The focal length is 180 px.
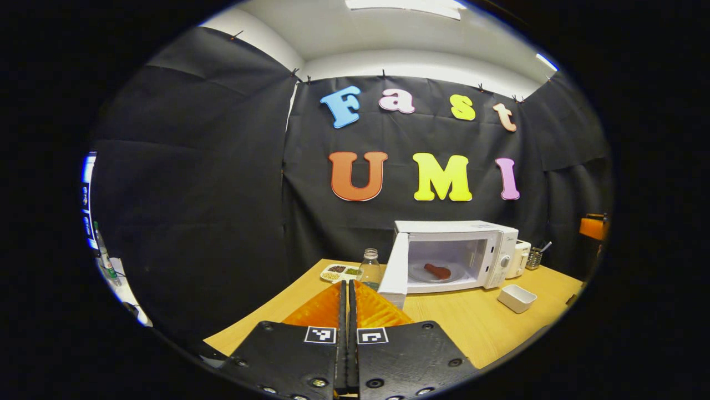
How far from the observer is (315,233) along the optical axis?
0.905 metres

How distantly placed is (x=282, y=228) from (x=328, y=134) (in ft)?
2.077

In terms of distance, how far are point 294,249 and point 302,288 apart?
439mm

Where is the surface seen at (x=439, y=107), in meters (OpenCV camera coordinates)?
(0.547, -0.677, 0.864)

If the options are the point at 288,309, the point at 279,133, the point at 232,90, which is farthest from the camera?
the point at 279,133

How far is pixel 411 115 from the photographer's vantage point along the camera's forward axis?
2.931 ft

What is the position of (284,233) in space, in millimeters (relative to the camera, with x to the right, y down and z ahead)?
(-355, 179, 866)

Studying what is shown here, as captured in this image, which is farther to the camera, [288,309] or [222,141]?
[222,141]

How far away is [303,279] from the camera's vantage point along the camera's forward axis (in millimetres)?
554

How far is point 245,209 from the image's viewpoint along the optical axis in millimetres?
678

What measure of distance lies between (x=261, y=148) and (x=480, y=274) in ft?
3.466

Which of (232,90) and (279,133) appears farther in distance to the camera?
(279,133)

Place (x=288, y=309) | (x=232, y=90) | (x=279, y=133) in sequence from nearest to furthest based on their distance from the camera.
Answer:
(x=288, y=309), (x=232, y=90), (x=279, y=133)

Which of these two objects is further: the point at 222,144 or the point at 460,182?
the point at 460,182

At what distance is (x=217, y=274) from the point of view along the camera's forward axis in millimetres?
527

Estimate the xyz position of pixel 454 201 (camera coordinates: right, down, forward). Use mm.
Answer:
(544, -9, 840)

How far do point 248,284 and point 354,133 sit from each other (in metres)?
1.045

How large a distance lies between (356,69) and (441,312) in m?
1.585

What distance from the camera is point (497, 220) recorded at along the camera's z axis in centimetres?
75.3

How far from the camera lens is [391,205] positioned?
2.864ft

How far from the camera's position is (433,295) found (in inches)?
17.17

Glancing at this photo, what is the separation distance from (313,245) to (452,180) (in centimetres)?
85.2

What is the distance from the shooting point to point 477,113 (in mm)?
824
